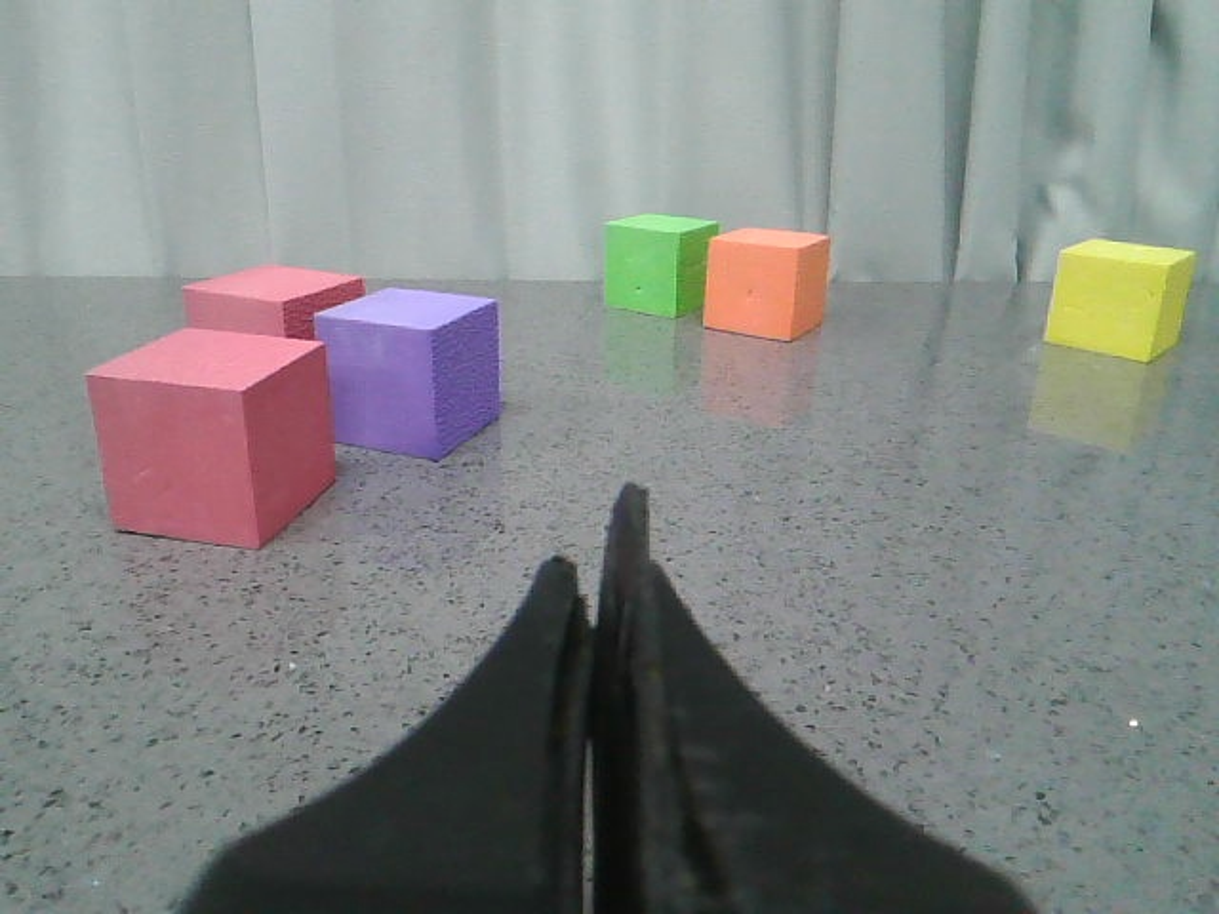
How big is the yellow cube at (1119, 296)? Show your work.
Actual size ~ 6.8 cm
Edge pixels: (1108, 353), (1130, 244)
Size in pixels = sqrt((1130 - 1108)**2 + (353 - 244)**2) = 111 px
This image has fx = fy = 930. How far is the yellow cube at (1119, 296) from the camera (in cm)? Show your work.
Depth = focal length * actual size / size in pixels = 930 * 6.8 / 111 = 57.0 cm
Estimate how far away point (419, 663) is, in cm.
27.6
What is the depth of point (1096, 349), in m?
0.586
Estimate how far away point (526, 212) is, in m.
0.748
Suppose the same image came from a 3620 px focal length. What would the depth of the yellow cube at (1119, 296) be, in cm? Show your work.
Depth = focal length * actual size / size in pixels = 3620 * 6.8 / 111 = 221.8 cm
